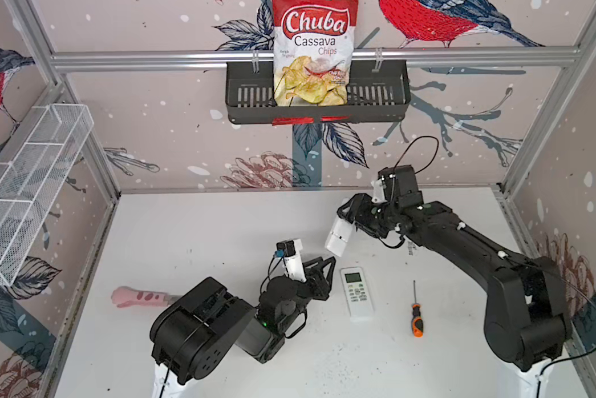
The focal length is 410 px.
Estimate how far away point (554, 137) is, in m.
1.10
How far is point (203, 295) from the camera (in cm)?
61.1
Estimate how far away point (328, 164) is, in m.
1.22
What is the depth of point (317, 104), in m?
0.89
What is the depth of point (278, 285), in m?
0.78
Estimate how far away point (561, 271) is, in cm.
104.2
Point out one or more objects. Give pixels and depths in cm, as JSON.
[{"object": "orange black screwdriver", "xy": [418, 325], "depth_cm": 94.6}]
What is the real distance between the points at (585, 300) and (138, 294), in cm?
104.7
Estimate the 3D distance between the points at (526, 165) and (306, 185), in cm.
63.6
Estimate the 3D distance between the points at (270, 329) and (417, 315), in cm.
36.5
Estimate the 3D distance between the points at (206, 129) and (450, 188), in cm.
74.7
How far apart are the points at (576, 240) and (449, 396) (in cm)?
49.0
